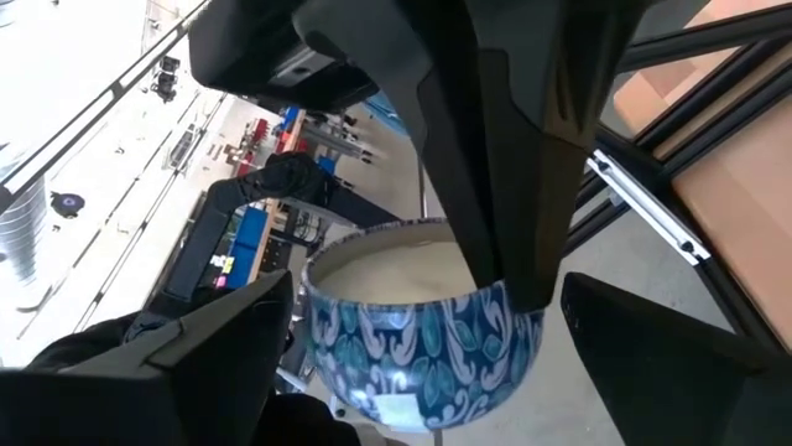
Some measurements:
| measured fingertip distance to the blue-and-white patterned bowl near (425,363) | 1.3 inches. |
